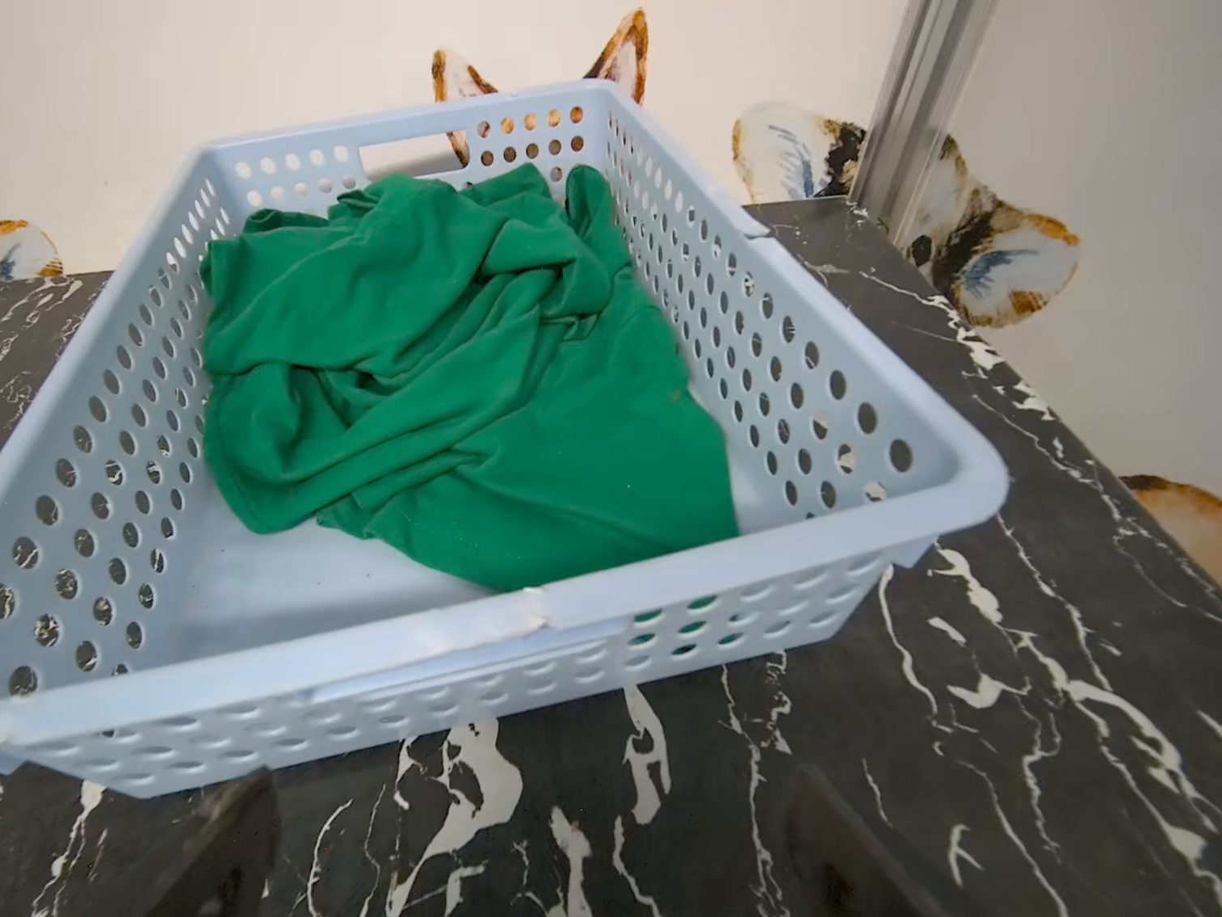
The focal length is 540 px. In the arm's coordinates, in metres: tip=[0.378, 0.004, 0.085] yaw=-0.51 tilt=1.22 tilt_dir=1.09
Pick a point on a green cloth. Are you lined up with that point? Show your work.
Green cloth: pixel (451, 398)
Going straight down, the gripper lands at: (558, 887)
Offset right in the picture ≈ -0.044 m
Offset up in the picture ≈ 0.171 m
Picture right, in the arm's axes = (cos(yaw), sin(yaw)) = (cos(-0.51), sin(-0.51)) = (0.873, -0.488)
Picture up, in the arm's axes = (-sin(yaw), cos(yaw)) = (0.488, 0.873)
Move = offset right × picture right + offset up × picture up = -0.044 × (0.873, -0.488) + 0.171 × (0.488, 0.873) = (0.045, 0.171) m
Target = tip + move = (0.378, 0.004) + (0.045, 0.171) = (0.423, 0.175) m
Length of the move = √(0.045² + 0.171²) = 0.177 m
Lined up (within 0.02 m)? 0.177 ≥ 0.02, so no
